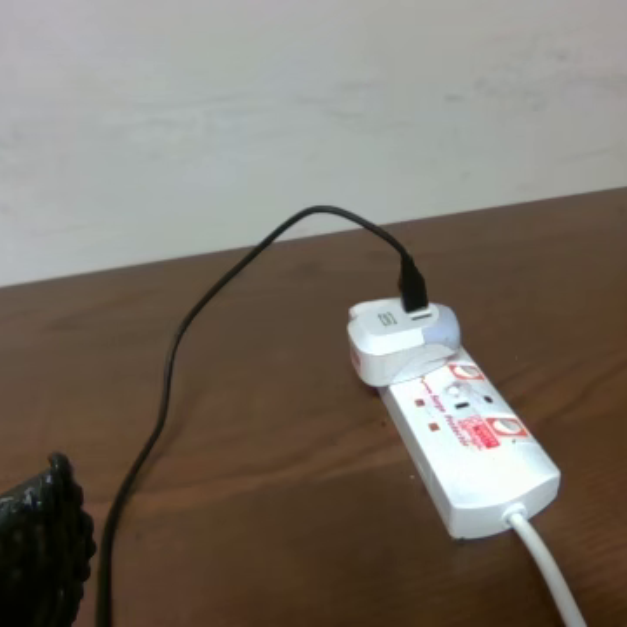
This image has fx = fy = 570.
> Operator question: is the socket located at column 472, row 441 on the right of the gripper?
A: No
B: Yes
B
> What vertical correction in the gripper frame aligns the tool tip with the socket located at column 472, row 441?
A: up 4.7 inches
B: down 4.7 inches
B
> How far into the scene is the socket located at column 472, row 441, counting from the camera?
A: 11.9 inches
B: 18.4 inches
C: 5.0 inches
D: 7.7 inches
A
